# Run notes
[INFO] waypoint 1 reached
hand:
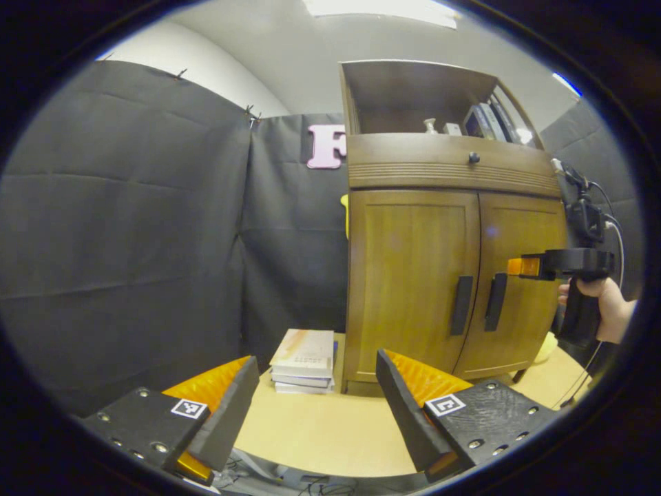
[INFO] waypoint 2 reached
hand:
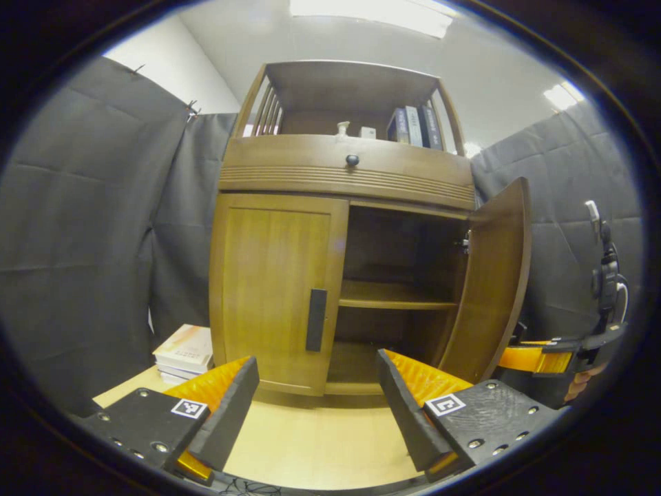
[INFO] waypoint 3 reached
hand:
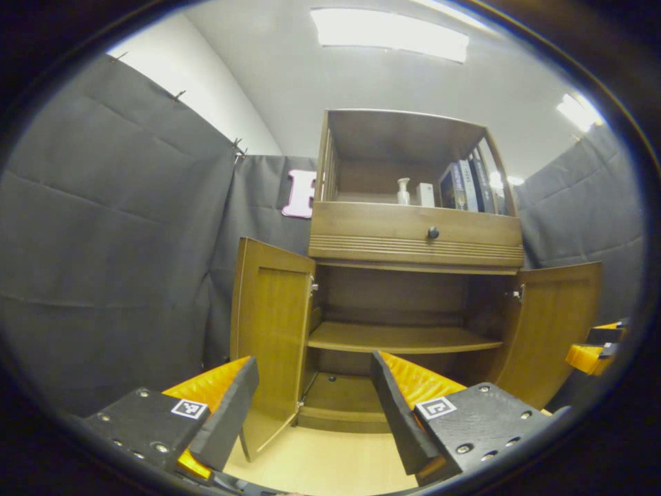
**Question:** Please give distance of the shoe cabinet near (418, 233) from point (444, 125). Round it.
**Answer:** 55 cm

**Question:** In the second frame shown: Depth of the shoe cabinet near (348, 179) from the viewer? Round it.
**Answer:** 43 cm

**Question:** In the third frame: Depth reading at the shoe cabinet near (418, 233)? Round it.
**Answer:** 49 cm

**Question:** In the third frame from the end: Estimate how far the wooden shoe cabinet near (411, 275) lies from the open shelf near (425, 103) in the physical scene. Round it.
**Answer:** 85 cm

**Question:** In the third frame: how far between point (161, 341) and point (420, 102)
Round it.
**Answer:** 278 cm

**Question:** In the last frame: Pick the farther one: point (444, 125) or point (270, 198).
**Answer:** point (270, 198)

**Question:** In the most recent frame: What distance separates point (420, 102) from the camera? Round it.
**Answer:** 158 cm

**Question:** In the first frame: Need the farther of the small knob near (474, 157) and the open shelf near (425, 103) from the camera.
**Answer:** the open shelf

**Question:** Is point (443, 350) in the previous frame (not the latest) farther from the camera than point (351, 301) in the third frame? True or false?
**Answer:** false

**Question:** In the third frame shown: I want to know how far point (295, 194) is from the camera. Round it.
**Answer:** 119 cm

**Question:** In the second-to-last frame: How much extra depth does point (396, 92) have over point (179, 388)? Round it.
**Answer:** 53 cm

